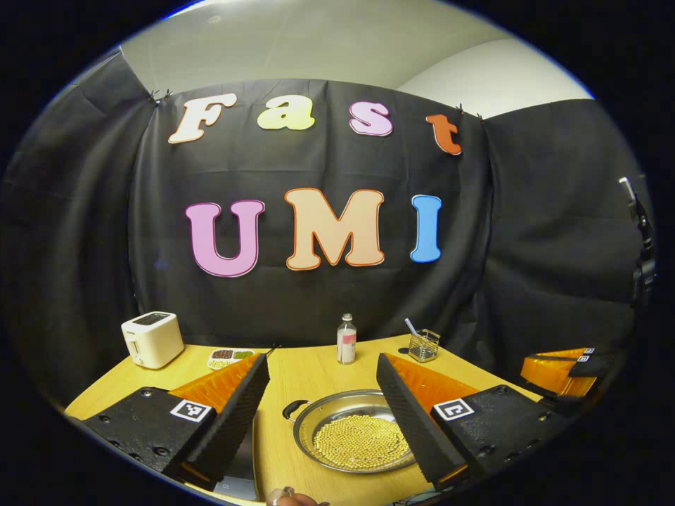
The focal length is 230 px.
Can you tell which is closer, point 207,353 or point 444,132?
point 207,353

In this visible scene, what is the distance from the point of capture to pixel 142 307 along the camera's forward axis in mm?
629

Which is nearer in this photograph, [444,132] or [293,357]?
[293,357]

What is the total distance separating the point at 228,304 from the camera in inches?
28.94

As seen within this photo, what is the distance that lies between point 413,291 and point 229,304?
0.687 m

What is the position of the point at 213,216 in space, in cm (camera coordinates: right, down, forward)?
(-43.8, -14.8, 70.1)

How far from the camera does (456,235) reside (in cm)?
78.1

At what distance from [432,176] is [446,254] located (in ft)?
1.117

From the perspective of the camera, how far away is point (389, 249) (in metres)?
0.773

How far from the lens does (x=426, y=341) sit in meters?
0.599

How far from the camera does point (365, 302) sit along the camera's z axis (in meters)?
0.782

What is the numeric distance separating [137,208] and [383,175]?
3.209 ft

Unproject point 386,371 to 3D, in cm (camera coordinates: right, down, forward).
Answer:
(3.3, 8.7, 12.5)

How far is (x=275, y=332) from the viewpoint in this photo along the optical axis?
75.9 centimetres

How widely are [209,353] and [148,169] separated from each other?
87.7cm

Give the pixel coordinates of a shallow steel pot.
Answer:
(357, 436)

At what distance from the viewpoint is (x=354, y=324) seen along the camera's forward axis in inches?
30.92
